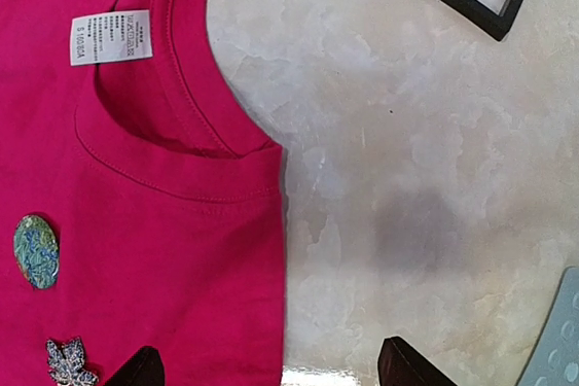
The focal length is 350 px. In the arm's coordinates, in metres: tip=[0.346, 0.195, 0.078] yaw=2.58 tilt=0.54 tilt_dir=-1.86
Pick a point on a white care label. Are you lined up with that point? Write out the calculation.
White care label: pixel (107, 37)
Where the gripper would land: (287, 306)
Gap right in the picture ≈ -0.079 m
Gap up in the picture ≈ 0.125 m
Picture right, in the arm's axes = (cos(yaw), sin(yaw)) = (cos(2.58), sin(2.58)) = (-0.846, 0.533)
Picture up, in the arm's axes = (-sin(yaw), cos(yaw)) = (-0.533, -0.846)
Move = gap right × picture right + gap up × picture up = -0.079 × (-0.846, 0.533) + 0.125 × (-0.533, -0.846) = (0.000, -0.148) m
New position = tip + move = (0.346, 0.195) + (0.000, -0.148) = (0.346, 0.047) m
Length of the move = √(0.000² + (-0.148)²) = 0.148 m
Lined up (within 0.02 m)? 0.148 ≥ 0.02, so no
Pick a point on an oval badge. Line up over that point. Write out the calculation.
Oval badge: pixel (36, 243)
Where the gripper would land: (287, 306)
Gap right in the picture ≈ -0.142 m
Gap up in the picture ≈ 0.024 m
Picture right, in the arm's axes = (cos(yaw), sin(yaw)) = (cos(2.58), sin(2.58)) = (-0.846, 0.533)
Picture up, in the arm's axes = (-sin(yaw), cos(yaw)) = (-0.533, -0.846)
Move = gap right × picture right + gap up × picture up = -0.142 × (-0.846, 0.533) + 0.024 × (-0.533, -0.846) = (0.107, -0.096) m
New position = tip + move = (0.346, 0.195) + (0.107, -0.096) = (0.453, 0.099) m
Length of the move = √(0.107² + (-0.096)²) = 0.144 m
Lined up to begin with (within 0.02 m)? 0.144 ≥ 0.02, so no
